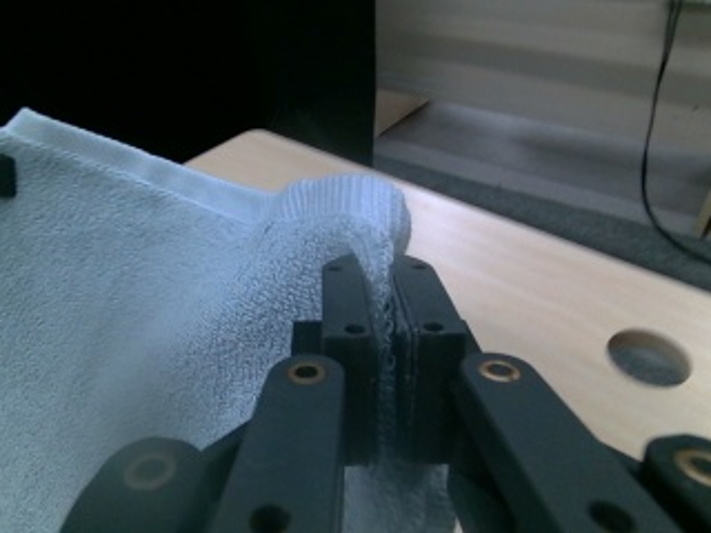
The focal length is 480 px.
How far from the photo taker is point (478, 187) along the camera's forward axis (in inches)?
64.67

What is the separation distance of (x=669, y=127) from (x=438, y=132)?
86.1 cm

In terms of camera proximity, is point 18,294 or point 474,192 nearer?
point 18,294

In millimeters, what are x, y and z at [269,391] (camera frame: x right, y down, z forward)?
(-12, 17, 65)

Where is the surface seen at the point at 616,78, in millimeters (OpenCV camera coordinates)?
(683, -493, 1295)

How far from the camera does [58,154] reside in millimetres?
244

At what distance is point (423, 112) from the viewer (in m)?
2.11

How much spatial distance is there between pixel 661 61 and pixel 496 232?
3.504 feet

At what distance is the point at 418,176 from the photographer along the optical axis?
1734 millimetres

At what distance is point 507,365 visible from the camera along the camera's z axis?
0.07 metres

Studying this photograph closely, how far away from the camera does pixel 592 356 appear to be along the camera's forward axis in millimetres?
344

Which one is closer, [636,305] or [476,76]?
[636,305]

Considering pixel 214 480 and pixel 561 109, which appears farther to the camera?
pixel 561 109

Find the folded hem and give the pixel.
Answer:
(361, 220)

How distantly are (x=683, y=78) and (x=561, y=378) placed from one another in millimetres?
1187

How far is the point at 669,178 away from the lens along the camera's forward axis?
5.049 feet

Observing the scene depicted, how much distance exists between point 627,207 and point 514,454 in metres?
1.63

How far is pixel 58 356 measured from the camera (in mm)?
241
